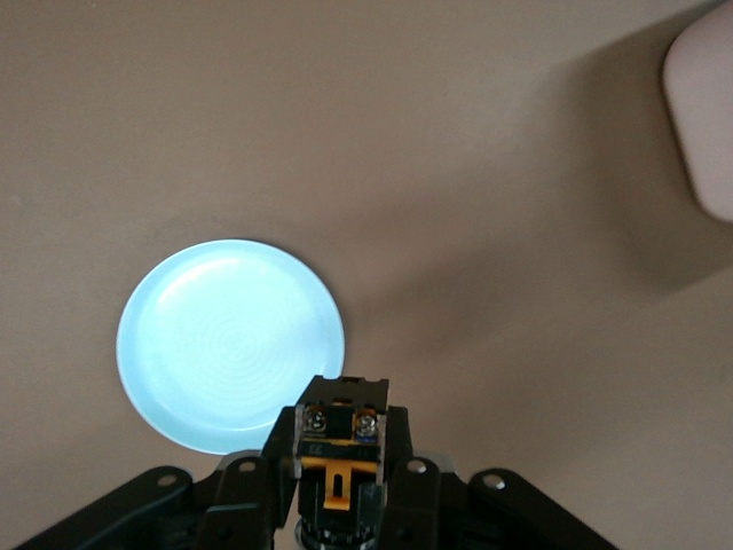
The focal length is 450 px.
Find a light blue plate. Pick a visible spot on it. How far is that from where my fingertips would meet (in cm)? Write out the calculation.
Where the fingertips would meet: pixel (342, 447), depth ≈ 16.4 cm
Light blue plate: pixel (230, 327), depth ≈ 38.2 cm
Ahead = object depth − fingertip depth = 38.2 − 16.4 = 21.8 cm
Right of the fingertips ≈ -10.9 cm
Down from the fingertips ≈ -2.2 cm
Total distance = √(ahead² + right² + down²) = √(21.8² + (-10.9)² + (-2.2)²) = 24.5 cm
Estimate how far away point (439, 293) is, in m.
0.41
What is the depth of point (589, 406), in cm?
45.3
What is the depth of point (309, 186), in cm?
38.6
